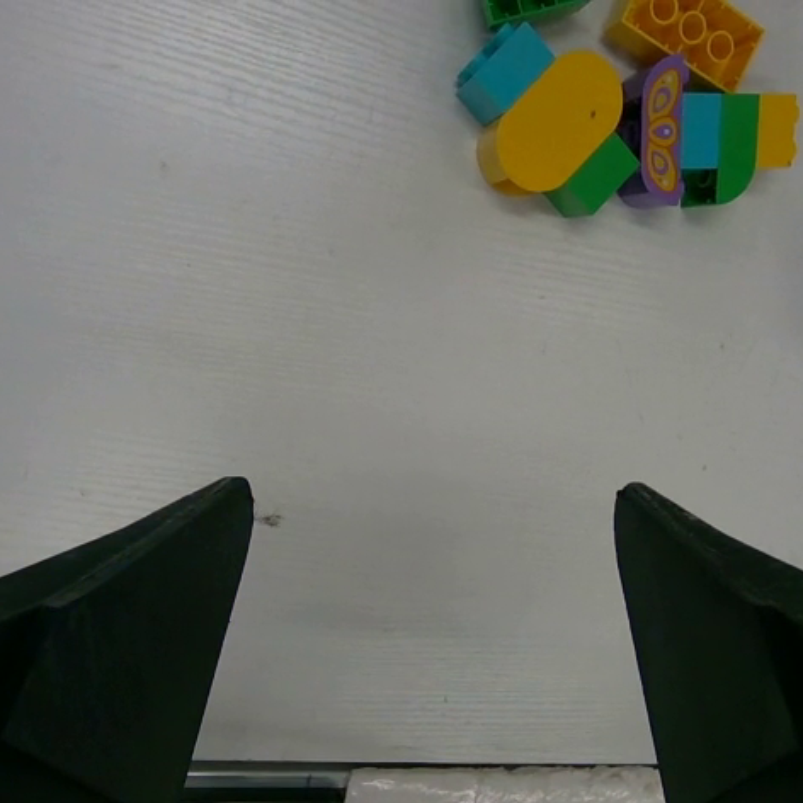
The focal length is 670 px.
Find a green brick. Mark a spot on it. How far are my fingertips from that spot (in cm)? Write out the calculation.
Where the fingertips would meet: at (427, 494), depth ≈ 14.9 cm
Green brick: at (613, 162), depth ≈ 28.4 cm
Ahead = object depth - fingertip depth = 28.4 - 14.9 = 13.5 cm
Right of the fingertips ≈ 7.5 cm
Down from the fingertips ≈ -12.7 cm
Straight-line distance = √(ahead² + right² + down²) = √(13.5² + 7.5² + (-12.7)²) = 20.0 cm
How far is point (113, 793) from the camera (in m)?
0.09
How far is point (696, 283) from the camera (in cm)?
33.9
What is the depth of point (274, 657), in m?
0.34
